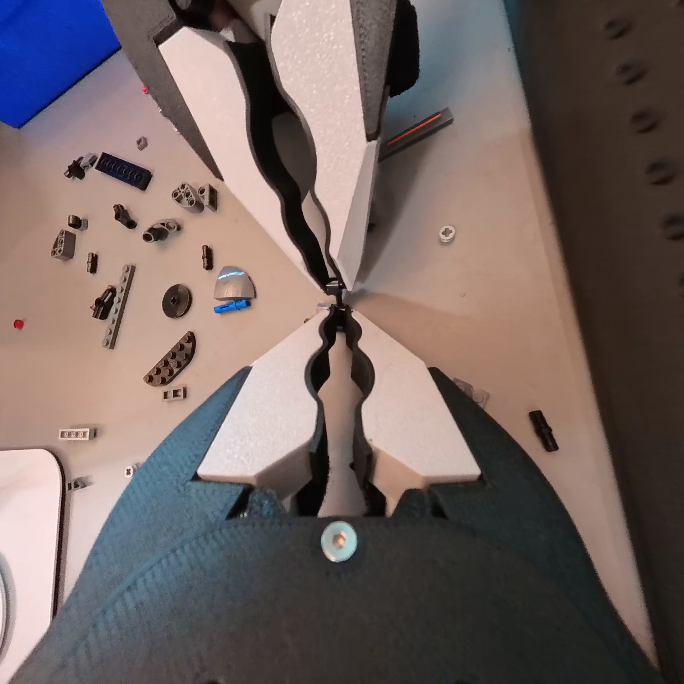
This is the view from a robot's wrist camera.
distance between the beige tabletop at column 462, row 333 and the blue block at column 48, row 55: 0.42 metres
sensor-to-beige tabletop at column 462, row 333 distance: 0.14 metres
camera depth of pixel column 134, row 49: 0.09 metres
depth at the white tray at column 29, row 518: 0.21 metres
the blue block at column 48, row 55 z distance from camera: 0.25 metres
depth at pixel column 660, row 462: 0.10 metres
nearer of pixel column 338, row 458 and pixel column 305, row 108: Pixel column 305, row 108
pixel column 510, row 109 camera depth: 0.14 metres
